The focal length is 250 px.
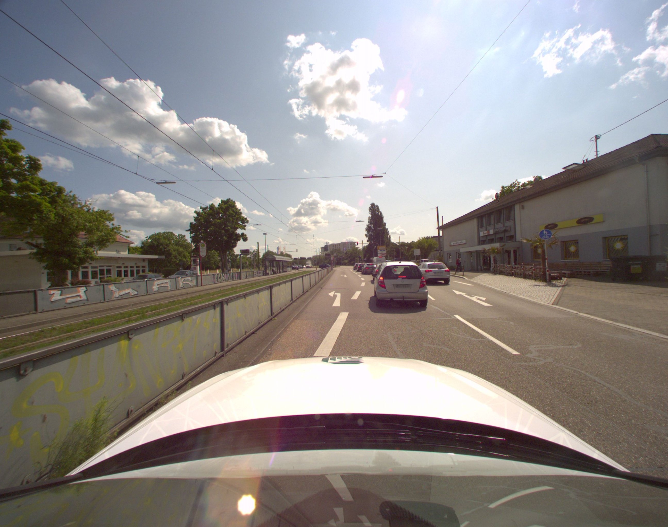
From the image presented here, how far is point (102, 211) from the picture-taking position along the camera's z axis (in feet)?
82.5

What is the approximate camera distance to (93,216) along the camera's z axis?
24.3 metres

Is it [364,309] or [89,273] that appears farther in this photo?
[89,273]

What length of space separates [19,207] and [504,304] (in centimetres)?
2777

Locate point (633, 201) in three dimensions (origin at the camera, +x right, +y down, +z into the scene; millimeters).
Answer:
(17280, -3510, 14638)

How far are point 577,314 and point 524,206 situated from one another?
66.6ft

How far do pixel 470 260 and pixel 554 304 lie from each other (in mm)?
23407

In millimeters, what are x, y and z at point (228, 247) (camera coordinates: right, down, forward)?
(-19229, -2421, 43454)

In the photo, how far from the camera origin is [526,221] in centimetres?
2287

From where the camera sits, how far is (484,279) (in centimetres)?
1876

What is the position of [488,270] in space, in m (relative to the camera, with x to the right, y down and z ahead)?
(15.73, 0.87, 26.27)

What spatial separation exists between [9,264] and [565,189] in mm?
48738

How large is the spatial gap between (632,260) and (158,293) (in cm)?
2642

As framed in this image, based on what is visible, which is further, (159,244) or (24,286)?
(159,244)

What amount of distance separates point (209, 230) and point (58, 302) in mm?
30595

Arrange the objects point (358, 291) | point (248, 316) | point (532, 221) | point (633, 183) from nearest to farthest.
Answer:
point (248, 316) < point (358, 291) < point (633, 183) < point (532, 221)

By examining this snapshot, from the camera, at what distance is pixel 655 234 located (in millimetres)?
13678

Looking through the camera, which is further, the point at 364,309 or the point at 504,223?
the point at 504,223

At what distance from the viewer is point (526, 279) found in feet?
52.5

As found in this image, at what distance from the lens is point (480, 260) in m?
30.6

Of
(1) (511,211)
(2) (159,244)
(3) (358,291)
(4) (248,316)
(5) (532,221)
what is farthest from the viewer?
(2) (159,244)

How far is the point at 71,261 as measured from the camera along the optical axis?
2127 centimetres

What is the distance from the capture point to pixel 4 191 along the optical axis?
1640 centimetres
